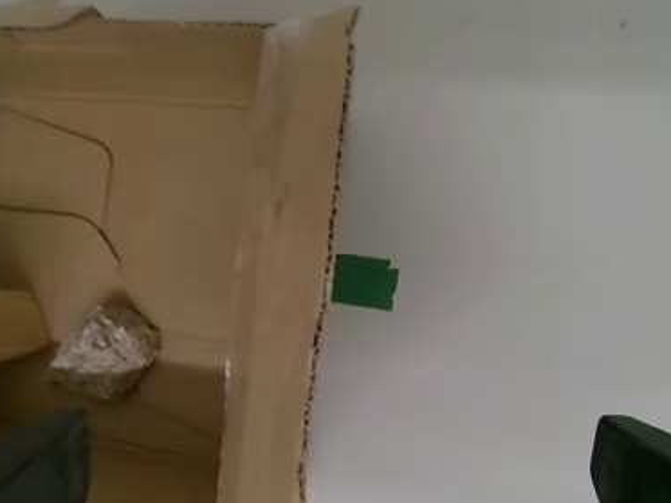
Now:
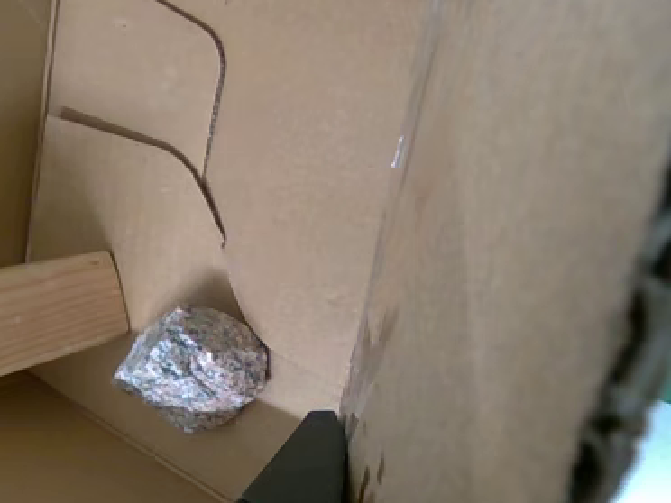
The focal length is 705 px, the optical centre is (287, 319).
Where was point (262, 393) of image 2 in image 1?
[157, 357]
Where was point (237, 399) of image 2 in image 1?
[141, 361]
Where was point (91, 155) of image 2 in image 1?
[13, 230]
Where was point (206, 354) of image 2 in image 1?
[120, 329]
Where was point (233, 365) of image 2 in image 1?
[138, 335]
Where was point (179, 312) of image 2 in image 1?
[98, 308]
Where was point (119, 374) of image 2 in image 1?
[54, 363]
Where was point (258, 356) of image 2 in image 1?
[152, 332]
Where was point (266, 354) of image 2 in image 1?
[156, 332]
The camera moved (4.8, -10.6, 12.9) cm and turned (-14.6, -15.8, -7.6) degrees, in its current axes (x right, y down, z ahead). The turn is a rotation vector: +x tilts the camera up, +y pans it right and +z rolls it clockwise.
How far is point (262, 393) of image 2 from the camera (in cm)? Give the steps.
In image 1: (157, 357)
Lens distortion: small
With the camera's turn undone = (157, 357) rotated by (14.6, 15.8, 7.6) degrees = (361, 171)
Parallax in y = 171 - 393 = -222 px
Pixels from centre = 171 - 319 = -148 px
Depth = (focal length · move down - pixels from centre · move ahead) / parallax = (705 · (-10.6) - (-148) · 12.9) / (-222) = (-7473 - (-1909.2)) / (-222) = -5563.8 / (-222) = 25.1 cm
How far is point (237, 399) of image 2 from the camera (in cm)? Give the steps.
In image 1: (141, 361)
Lens distortion: small
With the camera's turn undone = (141, 361) rotated by (14.6, 15.8, 7.6) degrees = (345, 173)
Parallax in y = 173 - 399 = -226 px
Pixels from centre = 173 - 319 = -146 px
Depth = (focal length · move down - pixels from centre · move ahead) / parallax = (705 · (-10.6) - (-146) · 12.9) / (-226) = (-7473 - (-1883.4)) / (-226) = -5589.6 / (-226) = 24.7 cm
